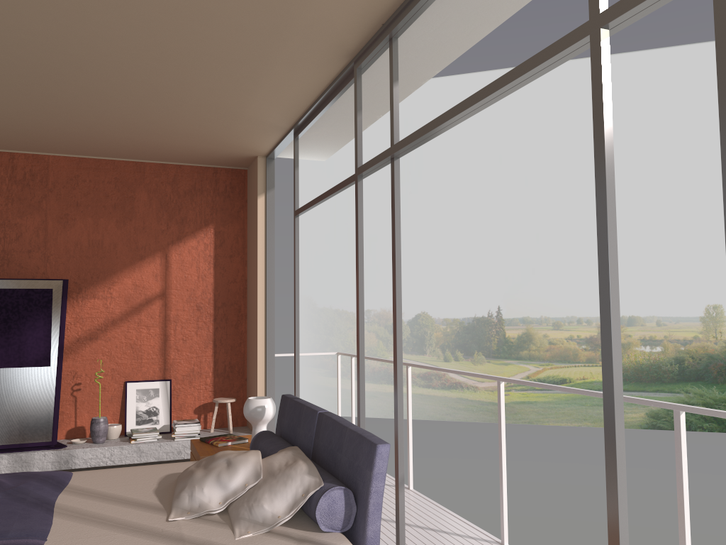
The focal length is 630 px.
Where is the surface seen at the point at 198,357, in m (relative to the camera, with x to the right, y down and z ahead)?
(-1.78, 0.92, 6.81)

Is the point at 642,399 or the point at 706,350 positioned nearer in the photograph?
the point at 642,399

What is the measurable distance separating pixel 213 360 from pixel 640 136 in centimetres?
1890

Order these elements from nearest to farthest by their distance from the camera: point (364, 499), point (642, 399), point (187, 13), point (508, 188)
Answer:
1. point (364, 499)
2. point (642, 399)
3. point (187, 13)
4. point (508, 188)

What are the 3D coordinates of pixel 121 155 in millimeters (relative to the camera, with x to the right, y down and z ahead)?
(-2501, -1216, 6513)

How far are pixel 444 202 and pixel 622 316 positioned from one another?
24.0 ft

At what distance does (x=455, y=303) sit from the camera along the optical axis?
22.9 meters

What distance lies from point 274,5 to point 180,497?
2.58 m

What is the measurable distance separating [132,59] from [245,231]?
3.11m

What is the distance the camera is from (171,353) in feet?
22.0

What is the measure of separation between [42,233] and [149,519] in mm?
4449

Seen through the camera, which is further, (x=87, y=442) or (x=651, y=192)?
(x=651, y=192)

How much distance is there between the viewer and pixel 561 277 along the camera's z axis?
21.7 m

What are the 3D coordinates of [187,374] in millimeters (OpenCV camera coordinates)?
(-1885, 1093, 6755)

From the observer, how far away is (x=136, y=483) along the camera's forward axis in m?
3.44

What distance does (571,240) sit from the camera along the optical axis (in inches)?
854

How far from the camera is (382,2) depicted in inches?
134

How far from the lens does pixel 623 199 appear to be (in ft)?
69.7

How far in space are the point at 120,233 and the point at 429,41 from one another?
4.14 metres

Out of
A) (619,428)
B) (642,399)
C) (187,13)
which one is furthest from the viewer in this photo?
(187,13)

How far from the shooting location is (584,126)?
21.8m

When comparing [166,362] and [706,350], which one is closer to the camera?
[166,362]

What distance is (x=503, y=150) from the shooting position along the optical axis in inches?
891
